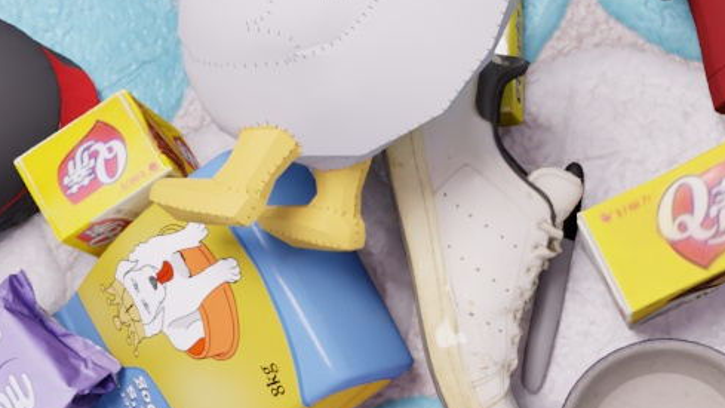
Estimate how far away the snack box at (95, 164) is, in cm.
84.3
